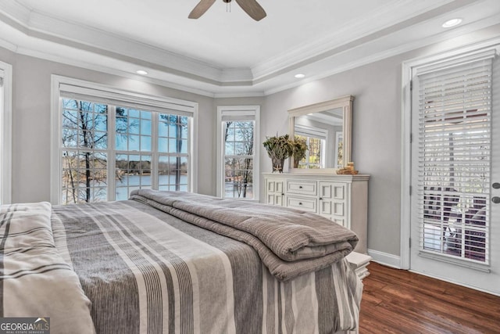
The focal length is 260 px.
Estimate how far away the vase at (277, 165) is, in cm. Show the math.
Endpoints: (278, 158), (278, 172)
Real size: about 23.4 cm
Size in the image = 172 - 158 = 14 px
Distance = focal length * real size / size in the image = 260 * 23.4 / 14 = 434.6 cm
